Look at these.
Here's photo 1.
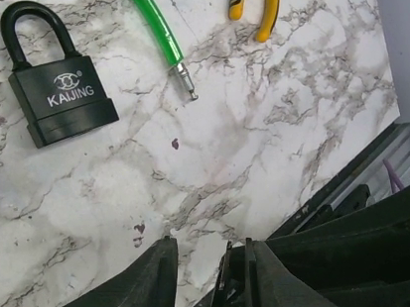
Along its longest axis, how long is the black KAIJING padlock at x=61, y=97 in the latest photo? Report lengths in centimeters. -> 8.9
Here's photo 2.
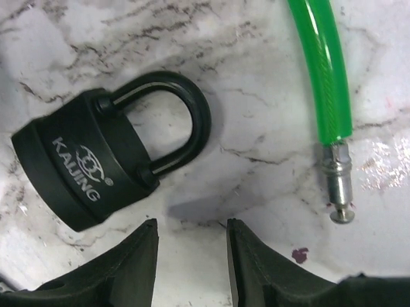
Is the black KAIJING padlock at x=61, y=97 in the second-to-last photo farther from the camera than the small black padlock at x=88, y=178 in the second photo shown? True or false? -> true
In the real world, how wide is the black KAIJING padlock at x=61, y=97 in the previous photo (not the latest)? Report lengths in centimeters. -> 4.8
